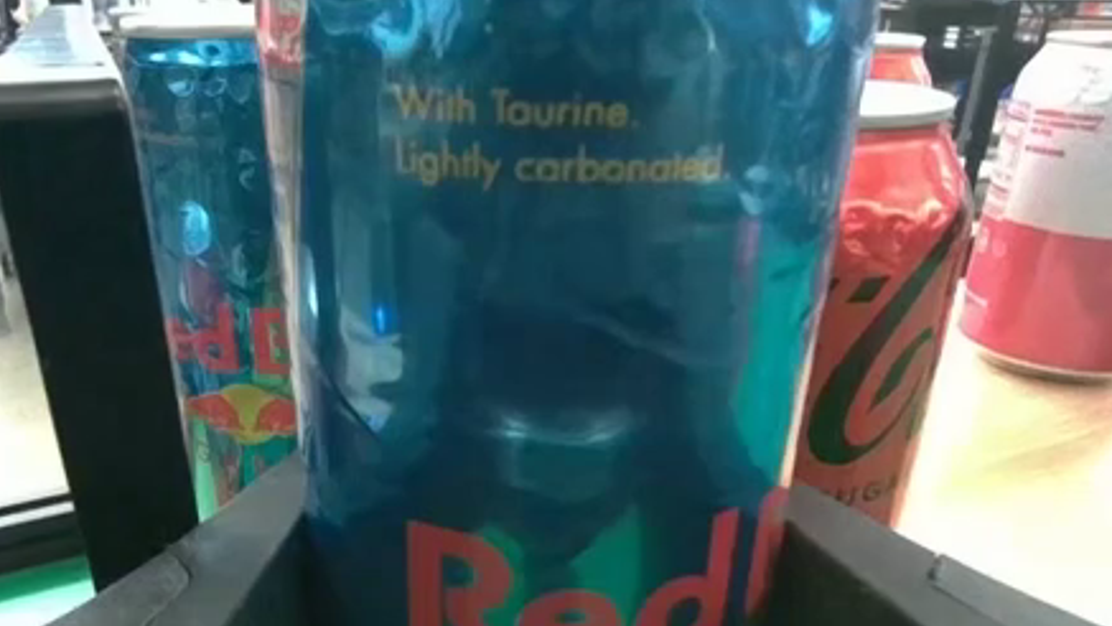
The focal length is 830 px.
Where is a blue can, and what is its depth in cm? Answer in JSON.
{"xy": [563, 52], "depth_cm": 5.1}
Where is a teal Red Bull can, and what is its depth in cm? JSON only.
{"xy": [192, 54], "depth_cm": 12.8}
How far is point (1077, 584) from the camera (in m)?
0.208
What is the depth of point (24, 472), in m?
1.866
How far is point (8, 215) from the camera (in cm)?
6.4
